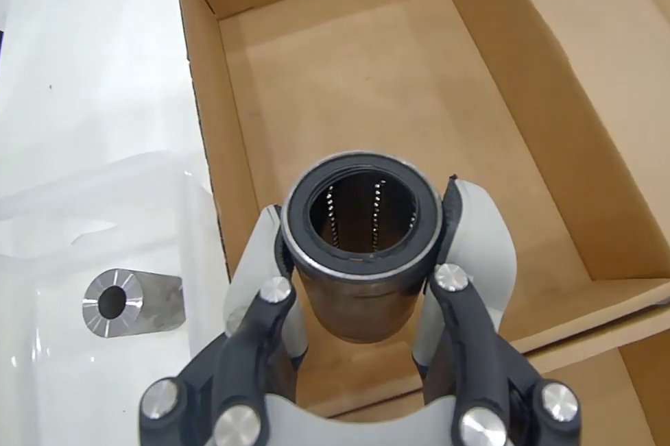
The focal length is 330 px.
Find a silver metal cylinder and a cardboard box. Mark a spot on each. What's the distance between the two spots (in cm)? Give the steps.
Silver metal cylinder: pixel (122, 303), depth ≈ 17.8 cm
Cardboard box: pixel (402, 19), depth ≈ 27.3 cm
Offset in the image plane ≈ 26.7 cm
Depth offset = 27.3 − 17.8 = 9.5 cm
Distance = √(offset in the image plane² + depth offset²) = √(26.7² + 9.5²) = 28.3 cm
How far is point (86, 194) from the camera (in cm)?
15.6
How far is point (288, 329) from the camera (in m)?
0.09
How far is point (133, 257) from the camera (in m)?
0.23
